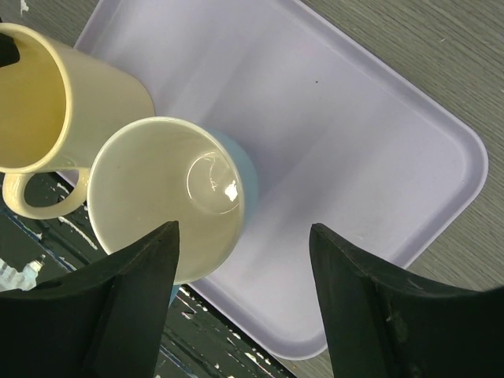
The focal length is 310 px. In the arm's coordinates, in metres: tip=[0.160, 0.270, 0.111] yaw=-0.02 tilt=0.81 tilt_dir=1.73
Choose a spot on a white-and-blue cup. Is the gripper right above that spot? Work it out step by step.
White-and-blue cup: at (158, 190)
Spot straight below the gripper: (243, 229)
Offset right in the image ≈ -0.069 m
Offset up in the image ≈ 0.015 m
Image right, in the arm's axes = (cos(yaw), sin(yaw)) = (cos(-0.02), sin(-0.02)) = (1.000, -0.020)
Image up, in the arm's axes = (-sin(yaw), cos(yaw)) = (0.020, 1.000)
Move = offset right · image right + offset up · image up = -0.069 · (1.000, -0.020) + 0.015 · (0.020, 1.000) = (-0.069, 0.016) m
Target = tip + move = (0.160, 0.270) + (-0.069, 0.016) = (0.091, 0.286) m
Distance to move = √((-0.069)² + 0.016²) = 0.071 m
Lined up (within 0.02 m)? 0.071 ≥ 0.02, so no
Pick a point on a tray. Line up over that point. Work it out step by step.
Tray: at (339, 134)
Spot straight below the gripper: (243, 229)
Offset right in the image ≈ 0.052 m
Offset up in the image ≈ 0.055 m
Image right, in the arm's axes = (cos(yaw), sin(yaw)) = (cos(-0.02), sin(-0.02)) = (1.000, -0.020)
Image up, in the arm's axes = (-sin(yaw), cos(yaw)) = (0.020, 1.000)
Move = offset right · image right + offset up · image up = 0.052 · (1.000, -0.020) + 0.055 · (0.020, 1.000) = (0.053, 0.054) m
Target = tip + move = (0.160, 0.270) + (0.053, 0.054) = (0.213, 0.324) m
Distance to move = √(0.053² + 0.054²) = 0.076 m
Already lined up (within 0.02 m)? 0.076 ≥ 0.02, so no
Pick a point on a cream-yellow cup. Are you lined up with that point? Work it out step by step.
Cream-yellow cup: at (31, 103)
Spot straight below the gripper: (243, 229)
Offset right in the image ≈ -0.155 m
Offset up in the image ≈ 0.074 m
Image right, in the arm's axes = (cos(yaw), sin(yaw)) = (cos(-0.02), sin(-0.02)) = (1.000, -0.020)
Image up, in the arm's axes = (-sin(yaw), cos(yaw)) = (0.020, 1.000)
Move = offset right · image right + offset up · image up = -0.155 · (1.000, -0.020) + 0.074 · (0.020, 1.000) = (-0.154, 0.077) m
Target = tip + move = (0.160, 0.270) + (-0.154, 0.077) = (0.006, 0.347) m
Distance to move = √((-0.154)² + 0.077²) = 0.172 m
Lined up (within 0.02 m)? 0.172 ≥ 0.02, so no
